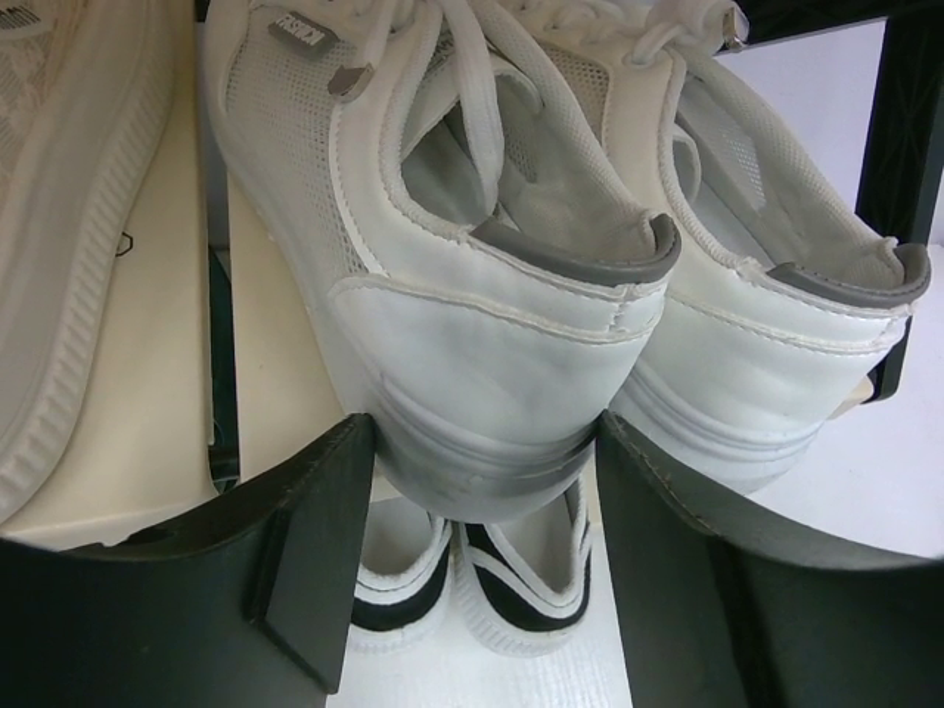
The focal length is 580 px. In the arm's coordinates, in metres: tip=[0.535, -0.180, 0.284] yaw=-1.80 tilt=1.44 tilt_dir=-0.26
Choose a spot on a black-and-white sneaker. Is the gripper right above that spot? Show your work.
Black-and-white sneaker: at (404, 575)
Where the gripper would land: (483, 429)
Gap right in the image: about -0.004 m
Gap up in the image: about -0.008 m
Image right, in the arm's axes = (cos(yaw), sin(yaw)) = (cos(-1.80), sin(-1.80)) = (-0.227, -0.974)
Image up, in the arm's axes = (-sin(yaw), cos(yaw)) = (0.974, -0.227)
Move = gap right * image right + gap up * image up = -0.004 * (-0.227, -0.974) + (-0.008) * (0.974, -0.227) = (-0.007, 0.006) m
Goal = tip + move = (0.535, -0.180) + (-0.007, 0.006) = (0.528, -0.174) m
Distance to move = sqrt((-0.007)^2 + 0.006^2) = 0.009 m
Lined up (within 0.02 m)? 0.009 < 0.02, so yes
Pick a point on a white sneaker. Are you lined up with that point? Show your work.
White sneaker: at (791, 298)
Where the gripper would land: (483, 429)
Gap right in the image: about 0.058 m
Gap up in the image: about 0.015 m
Image right, in the arm's axes = (cos(yaw), sin(yaw)) = (cos(-1.80), sin(-1.80)) = (-0.227, -0.974)
Image up, in the arm's axes = (-sin(yaw), cos(yaw)) = (0.974, -0.227)
Move = gap right * image right + gap up * image up = 0.058 * (-0.227, -0.974) + 0.015 * (0.974, -0.227) = (0.001, -0.060) m
Goal = tip + move = (0.535, -0.180) + (0.001, -0.060) = (0.536, -0.240) m
Distance to move = sqrt(0.001^2 + (-0.060)^2) = 0.060 m
Lined up (within 0.02 m)? 0.060 >= 0.02, so no
